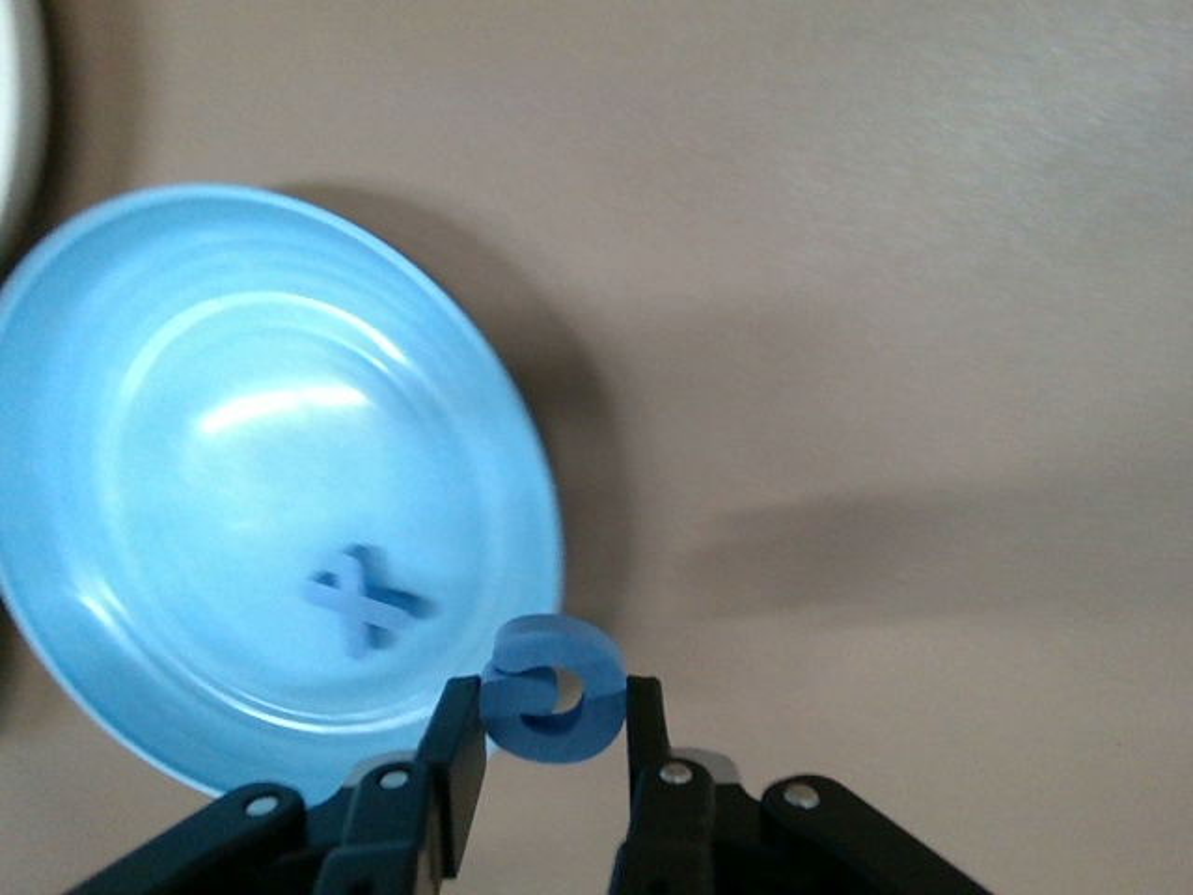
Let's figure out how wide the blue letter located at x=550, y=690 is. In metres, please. 0.029 metres.
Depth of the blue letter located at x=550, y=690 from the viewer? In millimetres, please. 146 millimetres.
